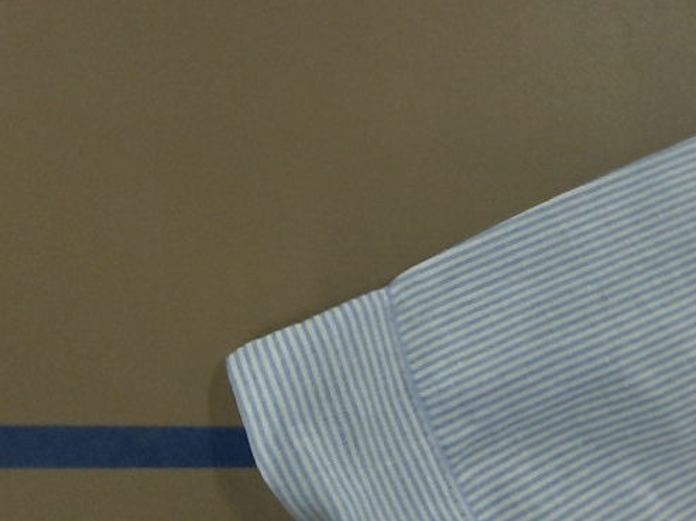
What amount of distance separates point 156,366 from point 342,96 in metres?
0.083

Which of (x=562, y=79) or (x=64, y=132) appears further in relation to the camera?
(x=562, y=79)

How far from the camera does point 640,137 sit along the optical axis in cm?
18.7

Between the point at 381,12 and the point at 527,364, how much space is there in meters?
0.100

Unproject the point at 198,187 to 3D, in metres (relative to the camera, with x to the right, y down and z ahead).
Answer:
(-0.037, -0.018, 0.164)

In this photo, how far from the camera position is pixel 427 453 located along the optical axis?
16.0cm

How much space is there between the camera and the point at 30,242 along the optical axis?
0.513 feet

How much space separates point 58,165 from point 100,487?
7.8 centimetres

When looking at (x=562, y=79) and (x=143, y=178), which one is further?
(x=562, y=79)

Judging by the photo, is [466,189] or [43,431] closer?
[43,431]

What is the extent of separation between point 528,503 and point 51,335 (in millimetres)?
122

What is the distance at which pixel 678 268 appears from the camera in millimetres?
181

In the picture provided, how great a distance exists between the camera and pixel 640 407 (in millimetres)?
169

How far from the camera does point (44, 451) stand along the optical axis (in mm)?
153

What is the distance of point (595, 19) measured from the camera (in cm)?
18.7

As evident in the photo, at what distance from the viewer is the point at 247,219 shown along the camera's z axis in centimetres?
16.6

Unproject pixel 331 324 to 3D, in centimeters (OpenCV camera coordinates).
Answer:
(-0.4, 1.6, 16.2)

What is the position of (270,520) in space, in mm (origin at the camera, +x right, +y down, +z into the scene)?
(-19, 64, 160)

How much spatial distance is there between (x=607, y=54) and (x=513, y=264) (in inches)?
2.67

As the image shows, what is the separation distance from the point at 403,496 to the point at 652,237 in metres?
0.097

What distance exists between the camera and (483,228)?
17.6cm
